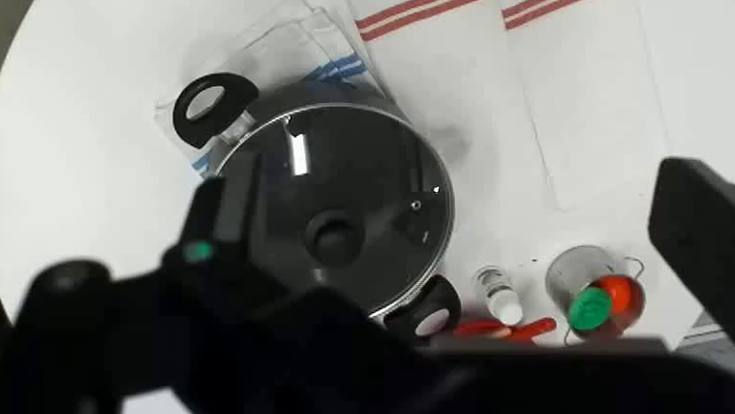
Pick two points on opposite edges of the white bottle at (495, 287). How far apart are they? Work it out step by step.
True span ≈ 7.4 cm
Opposite edges: (485, 267), (514, 324)
Span in pixels = √((514 − 485)² + (324 − 267)²) = 64 px
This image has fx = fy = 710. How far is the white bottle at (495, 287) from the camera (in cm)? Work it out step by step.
Depth = focal length × true span / span in pixels = 710 × 7.4 / 64 = 82.1 cm
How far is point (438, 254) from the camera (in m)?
0.732
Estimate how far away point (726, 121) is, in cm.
84.2
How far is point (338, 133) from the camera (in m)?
0.664
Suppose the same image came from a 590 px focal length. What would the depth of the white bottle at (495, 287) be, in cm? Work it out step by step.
Depth = focal length × true span / span in pixels = 590 × 7.4 / 64 = 68.2 cm
